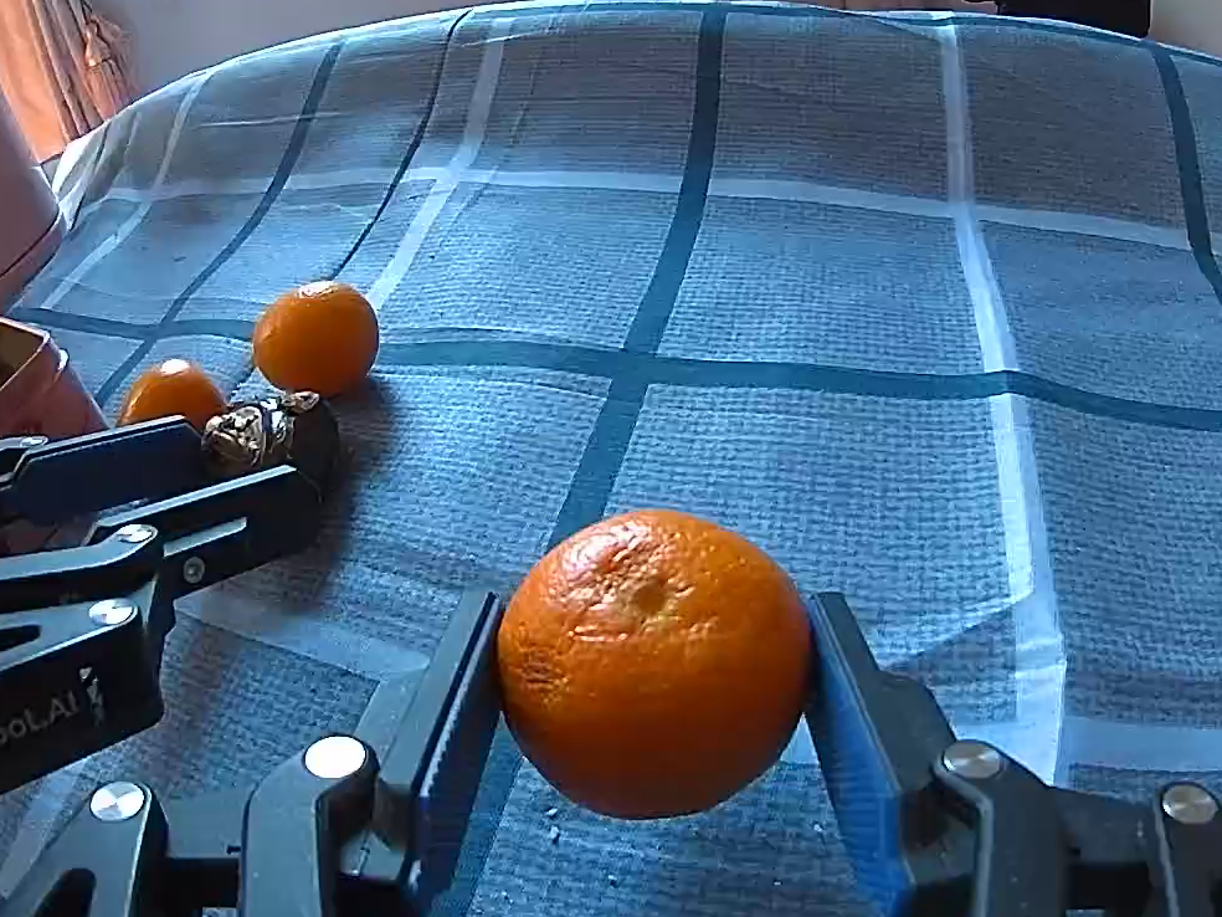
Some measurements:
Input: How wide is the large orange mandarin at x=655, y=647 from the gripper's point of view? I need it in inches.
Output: around 1.7 in
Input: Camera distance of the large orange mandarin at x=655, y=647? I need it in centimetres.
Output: around 9.4 cm
